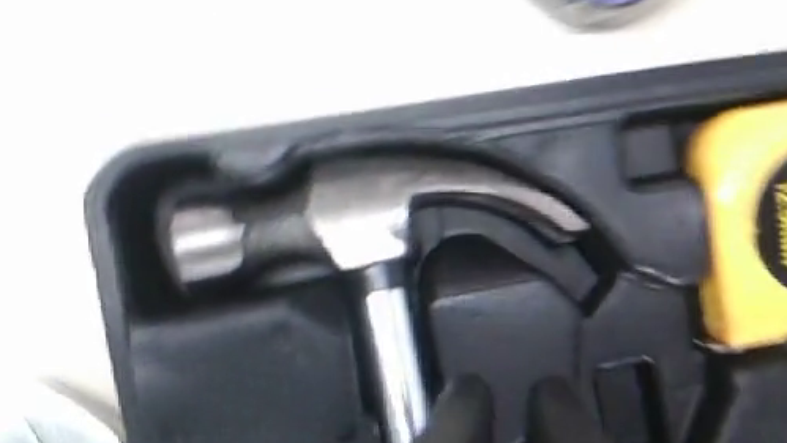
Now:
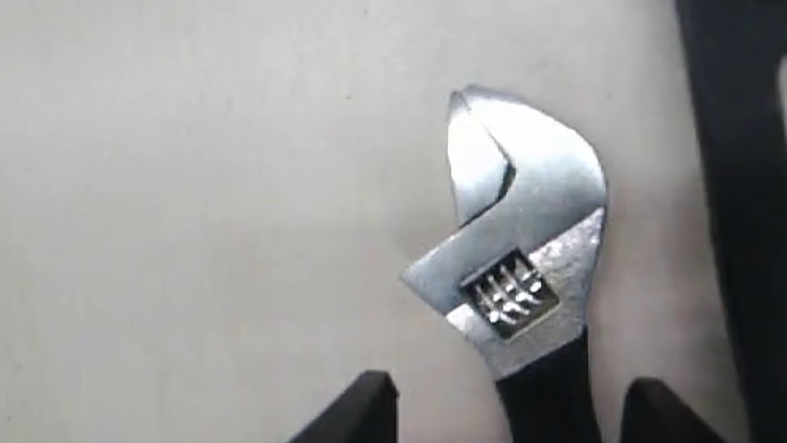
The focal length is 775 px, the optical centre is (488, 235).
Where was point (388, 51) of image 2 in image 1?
out of view
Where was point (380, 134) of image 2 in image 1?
out of view
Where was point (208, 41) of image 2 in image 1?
out of view
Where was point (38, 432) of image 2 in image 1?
out of view
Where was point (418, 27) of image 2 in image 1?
out of view
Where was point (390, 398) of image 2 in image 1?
on the gripper
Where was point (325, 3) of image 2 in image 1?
out of view
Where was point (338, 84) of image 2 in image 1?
out of view
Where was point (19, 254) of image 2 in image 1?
out of view
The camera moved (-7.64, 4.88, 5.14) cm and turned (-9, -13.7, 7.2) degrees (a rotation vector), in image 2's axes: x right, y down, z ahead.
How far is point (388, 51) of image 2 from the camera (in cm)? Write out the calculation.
Same point in image 1: out of view, so can't triangulate
Depth ~ 16.3 cm
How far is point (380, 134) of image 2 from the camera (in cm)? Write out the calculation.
Same point in image 1: out of view, so can't triangulate
Depth ~ 16.5 cm
